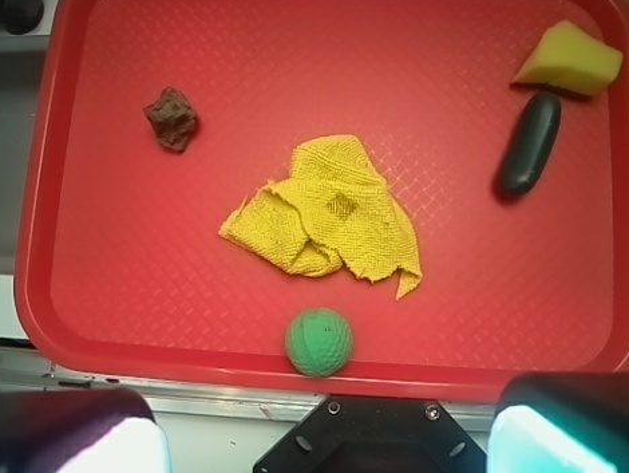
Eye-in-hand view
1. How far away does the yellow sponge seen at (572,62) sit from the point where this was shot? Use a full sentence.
The yellow sponge seen at (572,62) appears at a camera distance of 0.281 m.
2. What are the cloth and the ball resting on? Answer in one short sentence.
They are resting on a red tray.
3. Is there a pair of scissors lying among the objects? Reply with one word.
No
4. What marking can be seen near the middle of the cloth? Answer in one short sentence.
There is a dark, brownish spot on it.
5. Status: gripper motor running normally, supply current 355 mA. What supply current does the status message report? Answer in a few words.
355 mA
